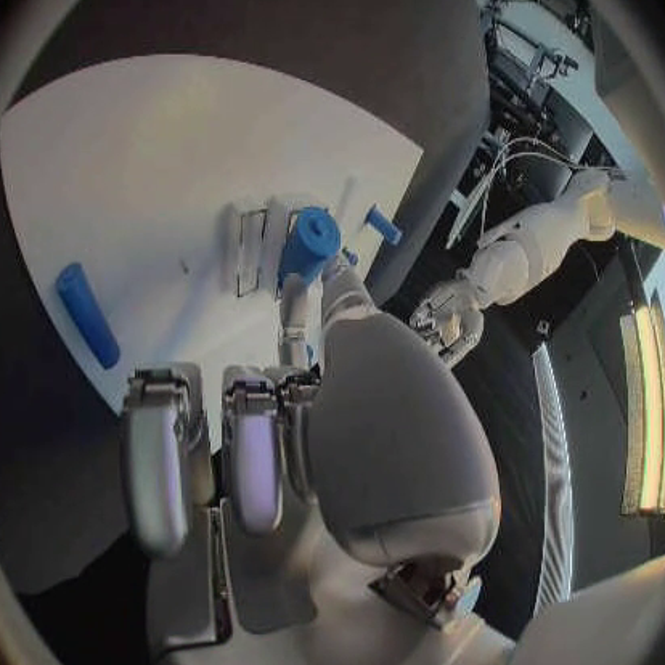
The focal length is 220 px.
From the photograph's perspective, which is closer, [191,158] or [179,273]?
[191,158]

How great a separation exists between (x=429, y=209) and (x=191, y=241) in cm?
52.8

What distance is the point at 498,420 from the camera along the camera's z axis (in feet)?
4.556

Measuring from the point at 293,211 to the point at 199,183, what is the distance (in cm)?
6.2

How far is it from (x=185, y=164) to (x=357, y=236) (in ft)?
0.672

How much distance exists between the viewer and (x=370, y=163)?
0.615ft

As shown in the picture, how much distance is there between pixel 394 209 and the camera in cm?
30.1

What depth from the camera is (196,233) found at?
10.7 centimetres

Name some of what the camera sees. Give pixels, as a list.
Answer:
- blue rod (87, 312)

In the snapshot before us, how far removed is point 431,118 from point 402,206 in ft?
0.411

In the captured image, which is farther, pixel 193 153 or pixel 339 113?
pixel 339 113

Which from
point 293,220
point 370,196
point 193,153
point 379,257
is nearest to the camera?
point 193,153

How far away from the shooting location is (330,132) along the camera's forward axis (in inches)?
5.21

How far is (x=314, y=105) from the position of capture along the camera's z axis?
11.0 cm

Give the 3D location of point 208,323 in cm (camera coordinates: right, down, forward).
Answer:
(-9.7, -0.6, 15.3)

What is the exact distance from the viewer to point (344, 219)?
0.211 metres

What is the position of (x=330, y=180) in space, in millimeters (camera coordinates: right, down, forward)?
(-2, -101, 164)

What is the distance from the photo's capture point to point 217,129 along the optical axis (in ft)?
0.266
